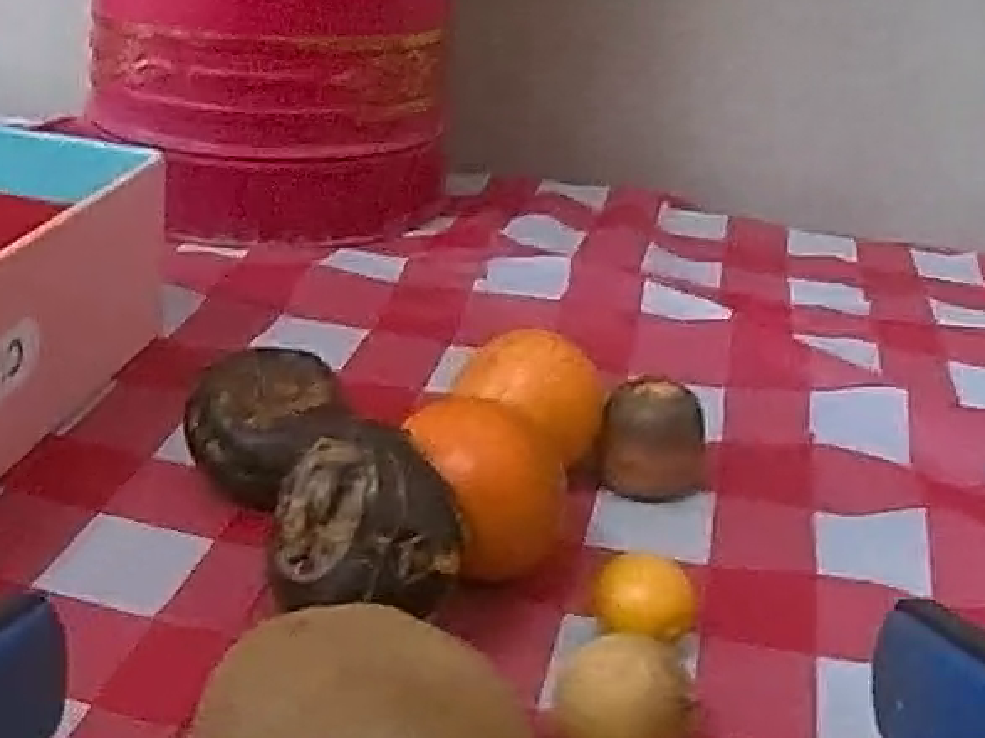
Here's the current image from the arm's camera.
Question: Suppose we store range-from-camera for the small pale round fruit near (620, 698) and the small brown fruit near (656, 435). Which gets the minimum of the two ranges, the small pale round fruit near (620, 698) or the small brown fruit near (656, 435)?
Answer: the small pale round fruit

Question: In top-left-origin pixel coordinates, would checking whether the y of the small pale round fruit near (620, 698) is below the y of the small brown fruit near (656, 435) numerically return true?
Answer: no

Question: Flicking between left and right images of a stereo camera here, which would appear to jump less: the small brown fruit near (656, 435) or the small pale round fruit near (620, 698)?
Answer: the small brown fruit

